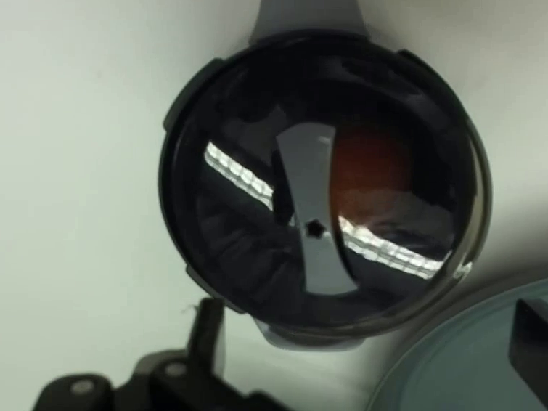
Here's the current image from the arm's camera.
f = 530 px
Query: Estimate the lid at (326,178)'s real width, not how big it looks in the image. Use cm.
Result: 11.6 cm
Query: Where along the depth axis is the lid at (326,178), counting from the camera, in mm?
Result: That's 182 mm.
